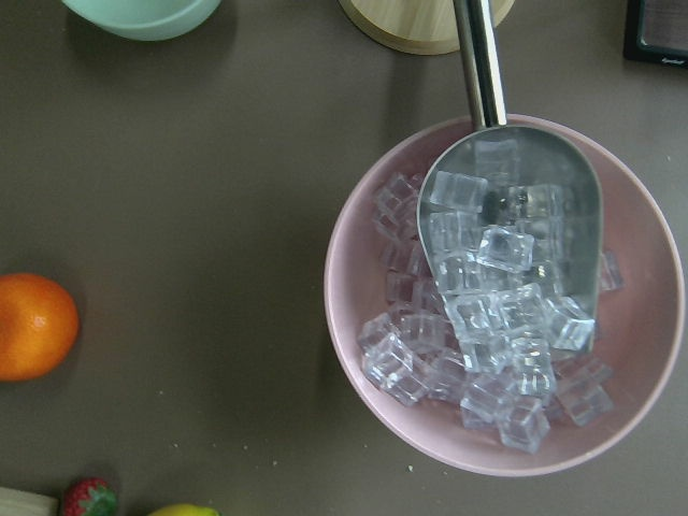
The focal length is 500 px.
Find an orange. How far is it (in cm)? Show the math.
Location: (39, 317)
Edges: (39, 275), (39, 375)
Size in pixels = 375 - 275 = 100 px
Real size: about 6.9 cm
Distance = focal length * real size / size in pixels = 500 * 6.9 / 100 = 34.5 cm
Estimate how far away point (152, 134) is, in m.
0.386
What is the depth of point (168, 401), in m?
0.368
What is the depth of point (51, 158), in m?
0.386
